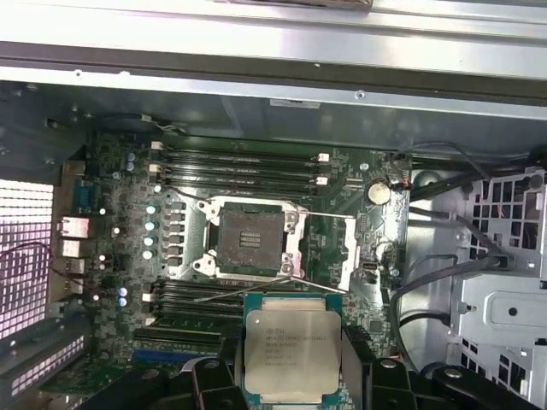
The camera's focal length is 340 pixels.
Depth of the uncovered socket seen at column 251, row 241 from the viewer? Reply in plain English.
Measured from the camera, the uncovered socket seen at column 251, row 241 is 315 millimeters away.
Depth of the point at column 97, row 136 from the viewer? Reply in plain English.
Measured from the camera, the point at column 97, row 136 is 320 millimeters away.
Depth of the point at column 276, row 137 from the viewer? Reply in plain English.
Measured from the camera, the point at column 276, row 137 is 303 millimeters away.
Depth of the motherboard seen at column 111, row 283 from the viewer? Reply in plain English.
Measured from the camera, the motherboard seen at column 111, row 283 is 315 millimeters away.
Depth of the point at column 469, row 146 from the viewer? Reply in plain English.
Measured from the camera, the point at column 469, row 146 is 276 millimeters away.
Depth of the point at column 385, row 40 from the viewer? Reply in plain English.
Measured from the camera, the point at column 385, row 40 is 336 millimeters away.
